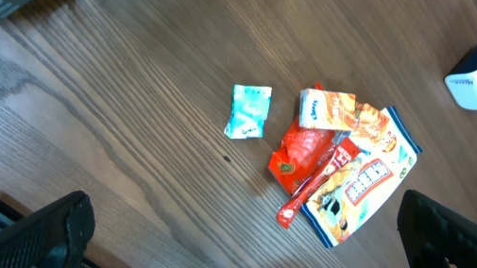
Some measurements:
Gripper shoves the red pouch @ (303, 151) sideways, camera view: which way does it go, left or right?
(A) left (B) right
-> B
If the left side of the image is trimmed away right up to the gripper, is the red pouch @ (303, 151) removed?
(A) yes (B) no
-> B
